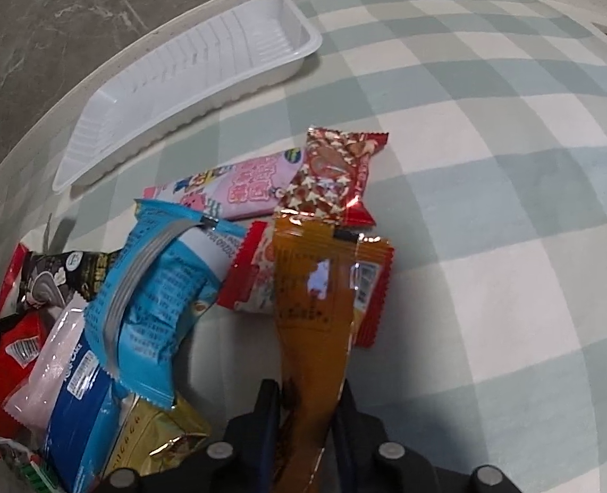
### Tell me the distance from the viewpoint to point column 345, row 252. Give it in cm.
It's 9.7 cm away.

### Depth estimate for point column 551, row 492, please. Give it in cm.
6.9 cm.

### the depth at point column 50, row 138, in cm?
Maybe 38.1 cm.

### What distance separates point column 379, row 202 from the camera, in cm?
About 15.0 cm.

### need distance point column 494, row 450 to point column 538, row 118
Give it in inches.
Just about 7.1 in.

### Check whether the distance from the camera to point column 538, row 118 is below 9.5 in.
Yes.

